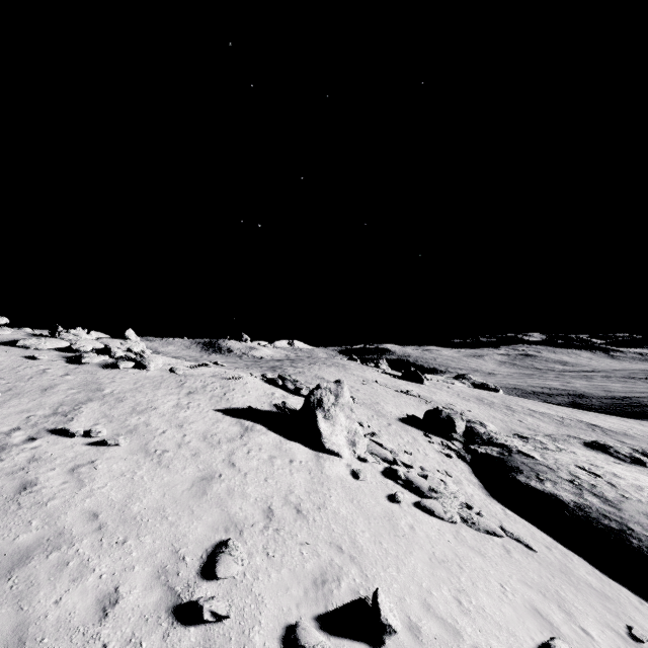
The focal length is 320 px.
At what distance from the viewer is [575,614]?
29.6 ft

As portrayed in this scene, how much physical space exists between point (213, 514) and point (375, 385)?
3496cm

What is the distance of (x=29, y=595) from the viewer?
546cm

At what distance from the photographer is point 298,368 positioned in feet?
149

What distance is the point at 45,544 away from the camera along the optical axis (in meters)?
6.46

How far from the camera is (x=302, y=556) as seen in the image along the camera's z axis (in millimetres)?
7922

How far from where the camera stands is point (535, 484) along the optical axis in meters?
16.8

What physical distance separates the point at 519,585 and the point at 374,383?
34.4 metres

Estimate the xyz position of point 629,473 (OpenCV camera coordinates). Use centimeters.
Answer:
(1878, 919, 1994)

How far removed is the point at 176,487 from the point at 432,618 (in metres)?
7.16

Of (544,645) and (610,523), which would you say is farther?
(610,523)

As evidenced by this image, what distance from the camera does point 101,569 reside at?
6230mm

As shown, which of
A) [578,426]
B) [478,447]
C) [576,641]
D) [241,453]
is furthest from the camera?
[578,426]

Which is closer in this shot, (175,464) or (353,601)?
(353,601)

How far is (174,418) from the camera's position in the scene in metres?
13.2

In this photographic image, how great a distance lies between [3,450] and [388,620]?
35.3 ft

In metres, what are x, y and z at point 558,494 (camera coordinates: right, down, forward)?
(11.52, 8.38, 15.92)

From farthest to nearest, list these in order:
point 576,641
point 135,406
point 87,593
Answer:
point 135,406
point 576,641
point 87,593

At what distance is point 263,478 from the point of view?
10688 mm

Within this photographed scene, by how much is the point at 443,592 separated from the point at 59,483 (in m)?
10.2

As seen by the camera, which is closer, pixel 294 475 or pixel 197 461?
pixel 197 461

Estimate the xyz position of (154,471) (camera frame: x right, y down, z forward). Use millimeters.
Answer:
(-5038, 4376, 9625)

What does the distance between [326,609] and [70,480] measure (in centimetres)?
709
